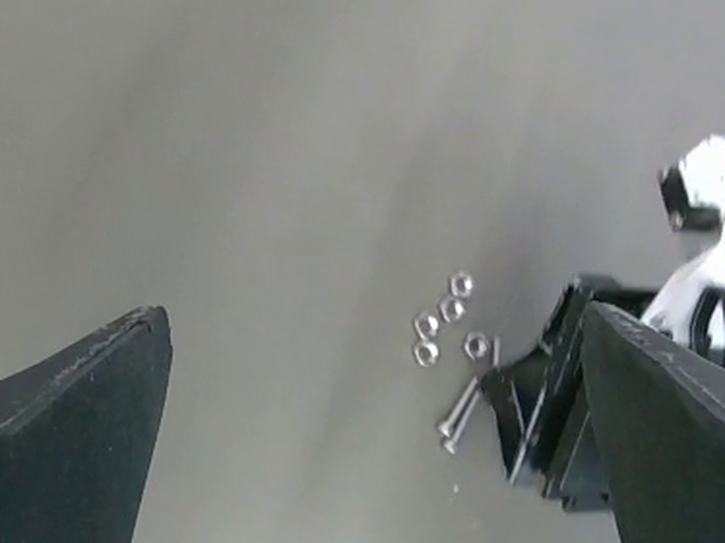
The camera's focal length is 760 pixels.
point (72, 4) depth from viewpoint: 14.5 in
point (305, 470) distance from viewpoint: 14.7 in
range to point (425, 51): 17.0 in
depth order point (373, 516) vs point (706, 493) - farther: Point (373, 516)
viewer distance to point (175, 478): 13.9 in
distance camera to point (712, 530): 3.6 in
